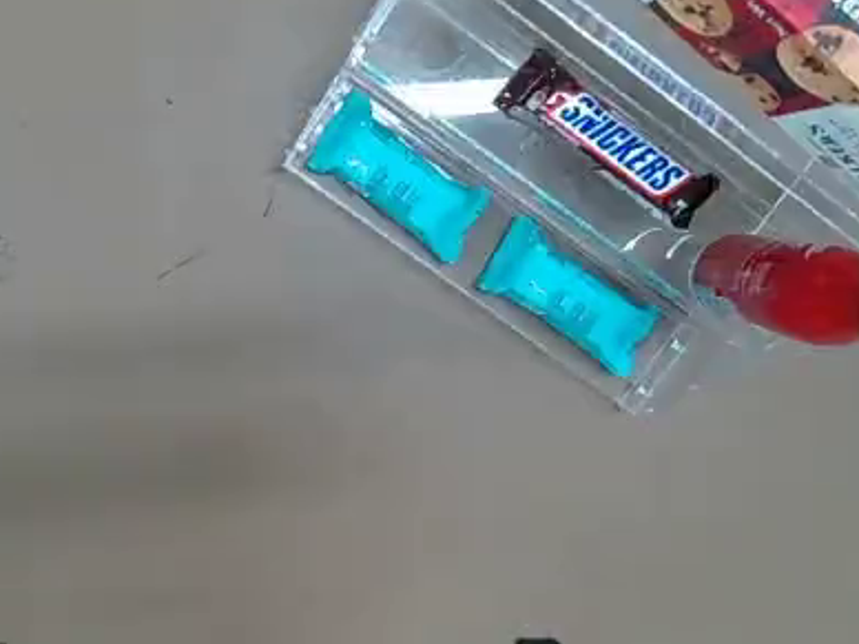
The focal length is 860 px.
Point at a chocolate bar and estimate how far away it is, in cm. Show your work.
Position in the image: (541, 96)
Edge pixels: (516, 74), (697, 208)
Apparent size = √((697 − 516)² + (208 − 74)²) = 225 px
Physical size ≈ 13.5 cm
Distance = focal length × physical size ÷ apparent size = 860 × 13.5 ÷ 225 = 51.6 cm
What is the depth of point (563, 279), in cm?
57.5
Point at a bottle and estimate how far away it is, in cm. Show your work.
Position in the image: (820, 295)
Edge pixels: (823, 343), (835, 246)
Apparent size = √((835 − 823)² + (343 − 246)²) = 98 px
Physical size ≈ 4.9 cm
Distance = focal length × physical size ÷ apparent size = 860 × 4.9 ÷ 98 = 43.0 cm
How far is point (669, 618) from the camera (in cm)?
66.4
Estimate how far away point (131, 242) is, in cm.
61.1
